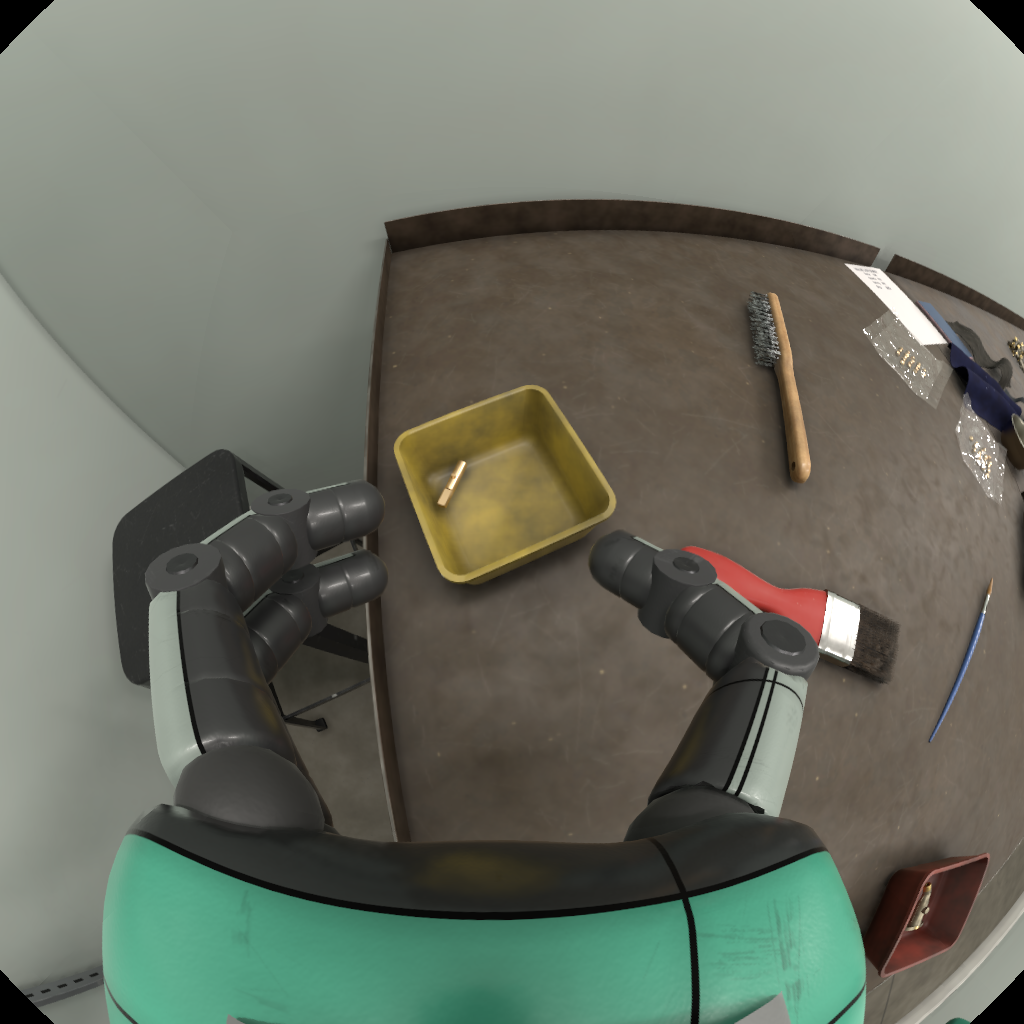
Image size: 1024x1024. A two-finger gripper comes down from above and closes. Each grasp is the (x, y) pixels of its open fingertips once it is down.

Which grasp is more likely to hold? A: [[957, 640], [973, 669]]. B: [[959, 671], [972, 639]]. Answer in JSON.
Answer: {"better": "A", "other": "too_narrow"}

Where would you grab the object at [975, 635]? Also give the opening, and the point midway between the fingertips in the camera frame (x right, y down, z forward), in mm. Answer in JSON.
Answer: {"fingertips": [[960, 631], [976, 662]], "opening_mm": 48, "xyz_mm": [461, 137, 215]}

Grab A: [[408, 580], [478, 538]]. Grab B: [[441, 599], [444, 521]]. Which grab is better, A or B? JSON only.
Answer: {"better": "A", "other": "finger_hits_object"}

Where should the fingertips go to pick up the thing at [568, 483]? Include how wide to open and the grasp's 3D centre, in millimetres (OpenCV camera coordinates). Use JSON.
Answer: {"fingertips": [[529, 466], [595, 443]], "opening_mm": 53, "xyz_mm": [37, -41, 294]}

